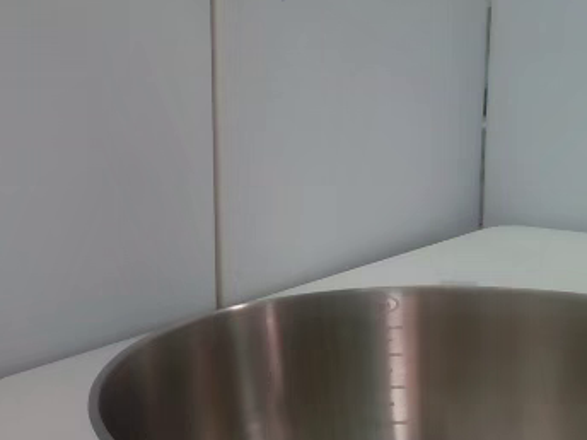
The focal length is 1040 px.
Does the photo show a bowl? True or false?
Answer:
true
